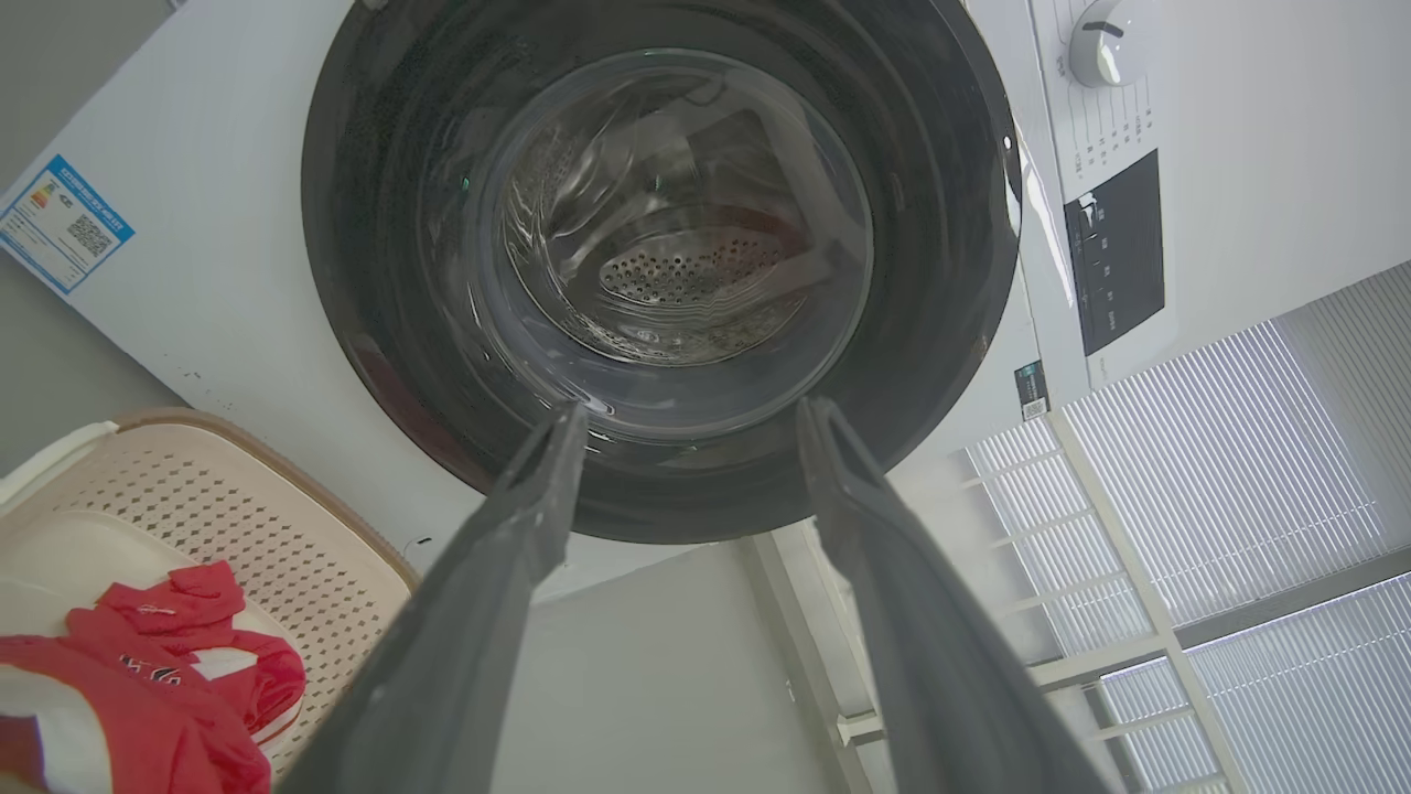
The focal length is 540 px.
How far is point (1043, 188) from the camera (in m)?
0.405
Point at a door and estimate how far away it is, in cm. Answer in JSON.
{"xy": [376, 220], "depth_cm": 36.8}
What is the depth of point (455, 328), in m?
0.422
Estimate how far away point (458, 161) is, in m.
0.371
